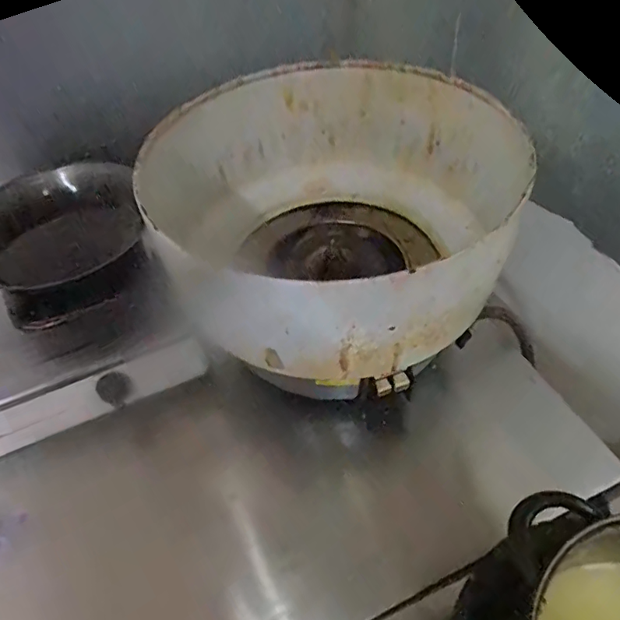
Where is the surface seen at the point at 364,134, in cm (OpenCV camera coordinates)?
(9.3, -29.9, 86.4)

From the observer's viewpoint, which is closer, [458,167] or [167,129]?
[167,129]

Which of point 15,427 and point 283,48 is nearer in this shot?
point 15,427

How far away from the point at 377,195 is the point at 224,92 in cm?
29.7

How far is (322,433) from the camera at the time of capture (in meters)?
0.749

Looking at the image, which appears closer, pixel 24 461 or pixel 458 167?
pixel 24 461

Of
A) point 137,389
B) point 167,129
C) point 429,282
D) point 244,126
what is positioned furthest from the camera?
point 244,126

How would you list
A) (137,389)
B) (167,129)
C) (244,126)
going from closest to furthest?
(167,129)
(137,389)
(244,126)

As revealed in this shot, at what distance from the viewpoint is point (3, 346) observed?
2.378 feet

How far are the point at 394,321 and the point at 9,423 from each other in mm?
525

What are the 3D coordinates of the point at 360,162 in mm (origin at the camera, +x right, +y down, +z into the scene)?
(86, -254, 874)

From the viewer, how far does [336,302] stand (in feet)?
1.581

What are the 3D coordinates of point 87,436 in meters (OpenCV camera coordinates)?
(-0.324, 0.185, 0.741)

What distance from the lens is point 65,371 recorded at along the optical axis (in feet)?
2.335

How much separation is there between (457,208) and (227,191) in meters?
0.383

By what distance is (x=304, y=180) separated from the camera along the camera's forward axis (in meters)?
0.897

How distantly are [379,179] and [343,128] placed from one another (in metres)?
0.110

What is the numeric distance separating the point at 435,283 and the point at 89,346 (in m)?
0.503

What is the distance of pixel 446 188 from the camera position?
32.02 inches

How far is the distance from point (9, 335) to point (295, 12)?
61.8 centimetres

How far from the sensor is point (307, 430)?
75.4 cm

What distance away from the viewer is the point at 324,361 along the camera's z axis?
1.864ft

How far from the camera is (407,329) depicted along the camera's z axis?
53.6cm
